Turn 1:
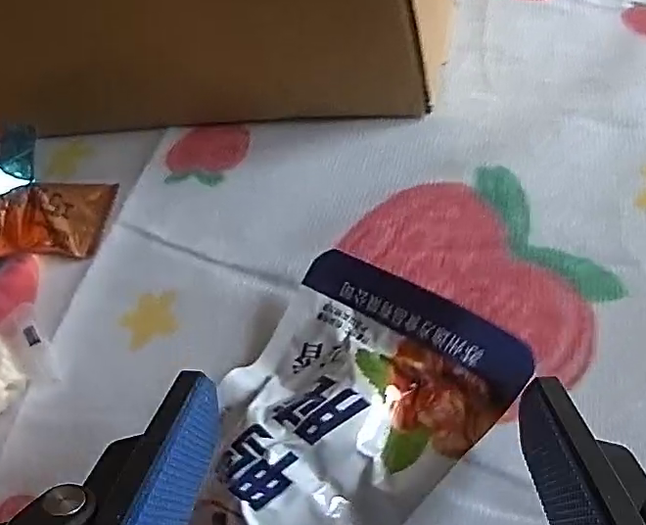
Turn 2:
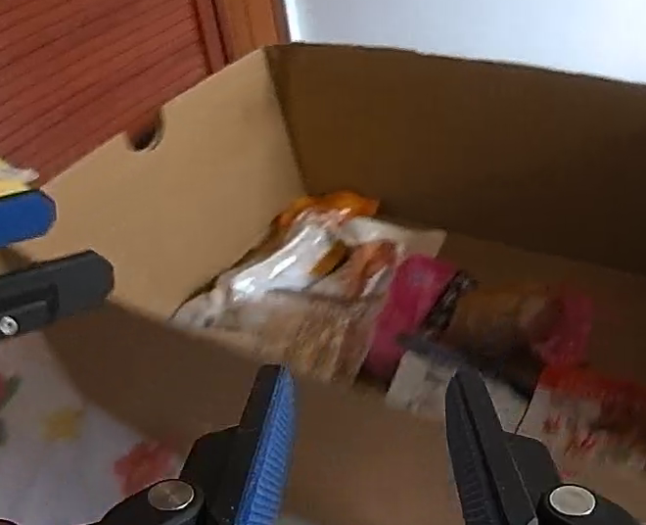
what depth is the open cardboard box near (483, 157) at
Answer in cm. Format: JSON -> {"answer_cm": 35.4}
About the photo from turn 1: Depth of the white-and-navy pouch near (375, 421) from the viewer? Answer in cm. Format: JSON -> {"answer_cm": 12.4}
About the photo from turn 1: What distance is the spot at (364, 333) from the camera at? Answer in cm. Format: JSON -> {"answer_cm": 14.1}
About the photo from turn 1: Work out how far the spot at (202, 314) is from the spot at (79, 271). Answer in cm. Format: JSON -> {"answer_cm": 5.8}
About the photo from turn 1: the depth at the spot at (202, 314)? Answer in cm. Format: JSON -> {"answer_cm": 17.5}
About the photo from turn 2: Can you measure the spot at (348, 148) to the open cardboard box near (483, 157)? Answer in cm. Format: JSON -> {"answer_cm": 9.8}
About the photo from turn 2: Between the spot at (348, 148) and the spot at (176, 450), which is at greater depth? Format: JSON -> {"answer": "spot at (348, 148)"}
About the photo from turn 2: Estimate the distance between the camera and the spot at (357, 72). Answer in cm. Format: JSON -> {"answer_cm": 37.0}
